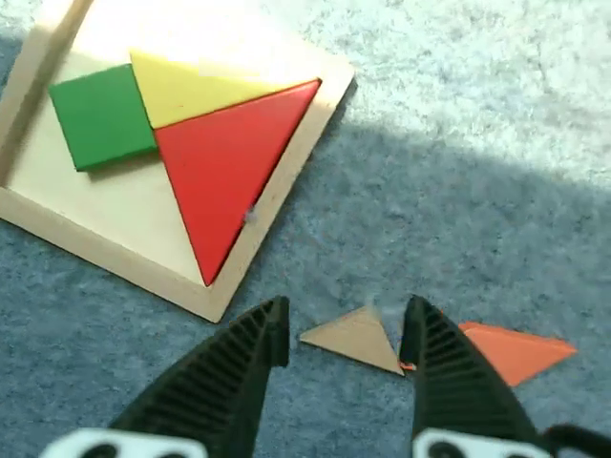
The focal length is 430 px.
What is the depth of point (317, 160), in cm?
18.2
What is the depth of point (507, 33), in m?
0.18
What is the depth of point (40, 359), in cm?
19.6
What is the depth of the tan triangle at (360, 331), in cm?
19.1
